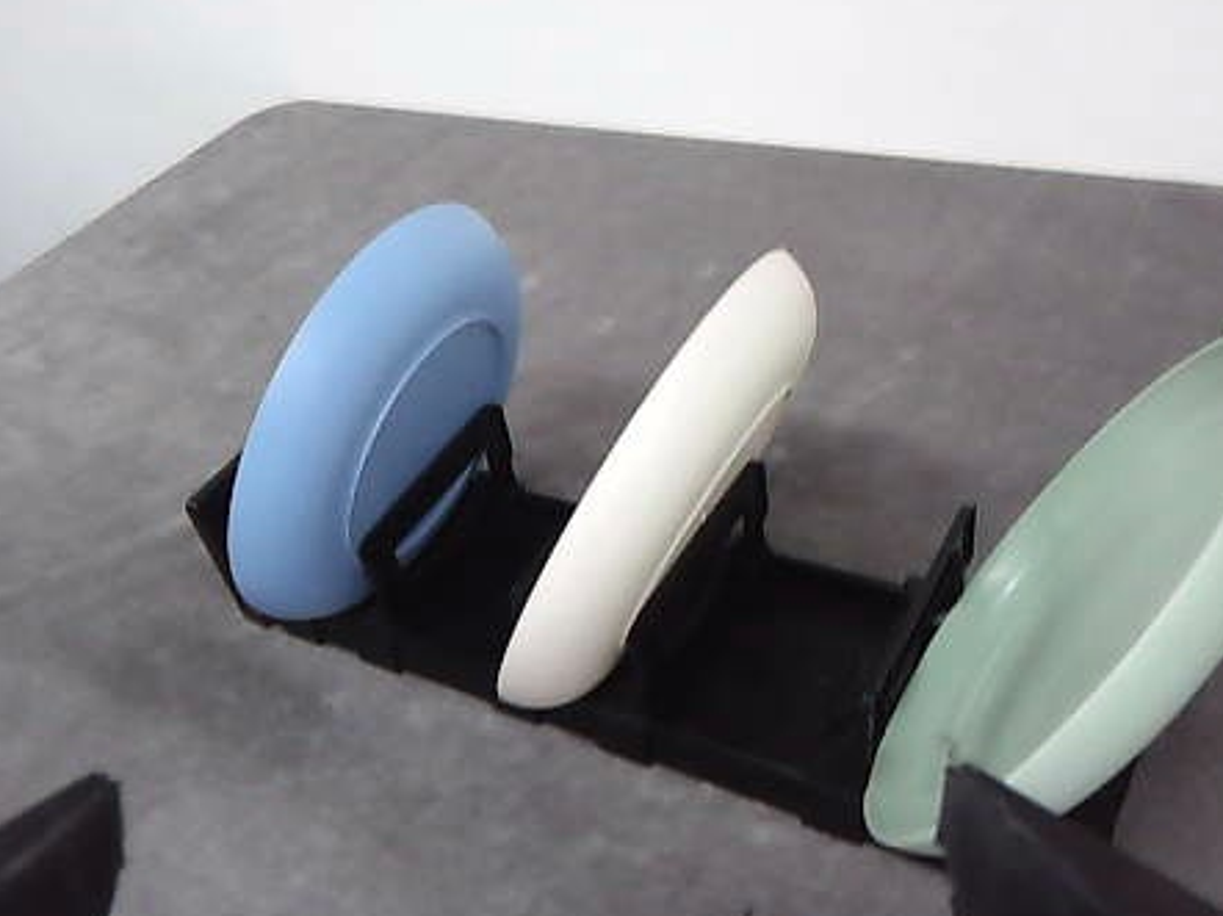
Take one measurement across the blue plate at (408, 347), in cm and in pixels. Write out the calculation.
Real size: about 18.0 cm
Edges: (242, 589), (493, 232)
Apparent size = sqrt((493 - 242)^2 + (589 - 232)^2) = 436 px
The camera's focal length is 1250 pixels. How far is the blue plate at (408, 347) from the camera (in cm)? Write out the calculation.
Depth = focal length * real size / apparent size = 1250 * 18.0 / 436 = 51.6 cm
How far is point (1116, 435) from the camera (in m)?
0.461
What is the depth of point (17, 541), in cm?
71.0
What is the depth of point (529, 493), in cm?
62.0
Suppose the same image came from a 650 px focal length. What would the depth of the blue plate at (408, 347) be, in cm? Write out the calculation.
Depth = focal length * real size / apparent size = 650 * 18.0 / 436 = 26.8 cm
